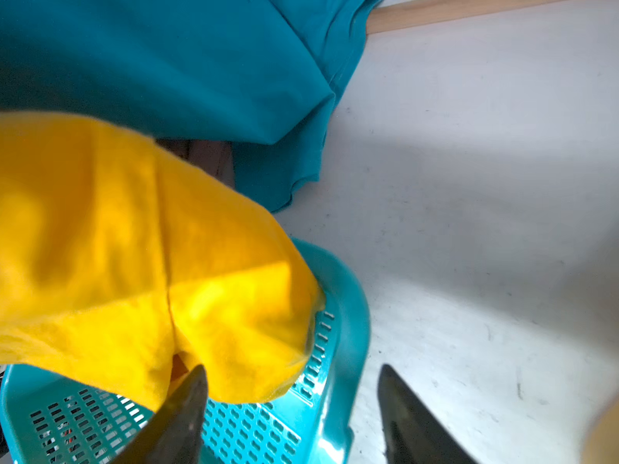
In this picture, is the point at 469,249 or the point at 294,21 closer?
the point at 469,249

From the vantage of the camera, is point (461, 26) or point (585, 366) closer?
point (585, 366)

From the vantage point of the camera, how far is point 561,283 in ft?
0.56

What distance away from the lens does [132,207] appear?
0.08m

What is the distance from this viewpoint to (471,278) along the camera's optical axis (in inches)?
7.40

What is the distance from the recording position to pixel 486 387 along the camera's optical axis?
0.18 metres

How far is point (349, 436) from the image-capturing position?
0.350ft

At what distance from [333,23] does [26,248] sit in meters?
0.27

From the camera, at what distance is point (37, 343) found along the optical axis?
8.4cm

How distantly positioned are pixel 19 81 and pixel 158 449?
20.0 centimetres

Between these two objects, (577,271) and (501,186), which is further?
(501,186)

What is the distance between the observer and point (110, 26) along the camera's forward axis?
147 millimetres

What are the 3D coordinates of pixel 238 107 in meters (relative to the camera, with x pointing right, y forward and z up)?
(-0.062, 0.219, 0.100)

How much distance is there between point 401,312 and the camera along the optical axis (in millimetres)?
203

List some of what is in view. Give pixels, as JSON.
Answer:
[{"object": "yellow t-shirt", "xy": [77, 241]}]

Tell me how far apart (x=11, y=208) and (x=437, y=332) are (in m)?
0.22

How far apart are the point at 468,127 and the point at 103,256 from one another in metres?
0.23

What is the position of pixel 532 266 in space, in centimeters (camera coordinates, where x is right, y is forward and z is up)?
(13.9, 17.6, -2.0)
